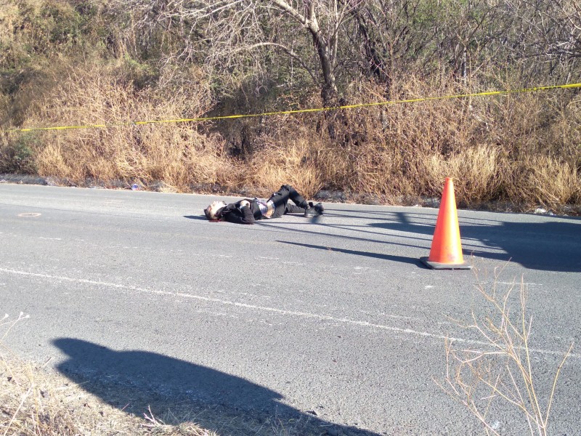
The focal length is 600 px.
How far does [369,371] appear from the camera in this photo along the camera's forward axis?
4.15m

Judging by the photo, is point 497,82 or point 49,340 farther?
point 497,82

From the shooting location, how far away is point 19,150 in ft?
71.1

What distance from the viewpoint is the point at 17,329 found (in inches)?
202

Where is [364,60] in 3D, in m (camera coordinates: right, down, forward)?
(2.16, -4.60, 17.59)

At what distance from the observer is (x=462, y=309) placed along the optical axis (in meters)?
5.33

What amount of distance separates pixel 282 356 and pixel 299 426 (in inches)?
39.9

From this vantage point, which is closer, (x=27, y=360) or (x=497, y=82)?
(x=27, y=360)

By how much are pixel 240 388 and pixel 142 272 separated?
10.7 feet

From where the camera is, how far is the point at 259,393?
3.90 m

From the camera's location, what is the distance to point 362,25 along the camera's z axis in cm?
1750

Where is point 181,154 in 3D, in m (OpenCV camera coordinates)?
(-3.25, -1.89, 17.88)

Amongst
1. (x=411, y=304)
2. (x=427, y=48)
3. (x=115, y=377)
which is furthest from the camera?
(x=427, y=48)

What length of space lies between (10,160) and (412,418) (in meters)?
22.0

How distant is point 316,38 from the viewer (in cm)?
1725

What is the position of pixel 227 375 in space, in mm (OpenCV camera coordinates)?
(-435, 1089, 4168)

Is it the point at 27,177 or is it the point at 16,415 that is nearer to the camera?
the point at 16,415

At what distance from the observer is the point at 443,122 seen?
46.2 ft

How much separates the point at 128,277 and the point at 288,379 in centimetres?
318

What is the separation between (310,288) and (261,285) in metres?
0.53

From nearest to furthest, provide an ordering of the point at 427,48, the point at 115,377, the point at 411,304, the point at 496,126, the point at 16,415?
the point at 16,415 → the point at 115,377 → the point at 411,304 → the point at 496,126 → the point at 427,48

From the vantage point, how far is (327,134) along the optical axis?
16.0 metres

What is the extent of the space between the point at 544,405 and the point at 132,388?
2616 millimetres
